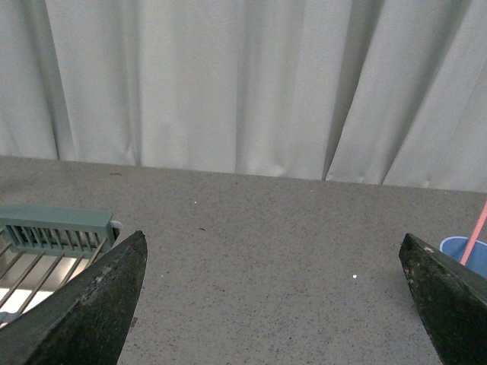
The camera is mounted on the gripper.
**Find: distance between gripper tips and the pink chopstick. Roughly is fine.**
approx. 37 cm

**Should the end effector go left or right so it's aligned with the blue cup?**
right

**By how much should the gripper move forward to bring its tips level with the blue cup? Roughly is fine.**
approx. 22 cm

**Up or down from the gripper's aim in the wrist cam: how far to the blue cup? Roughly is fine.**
down: 19 cm

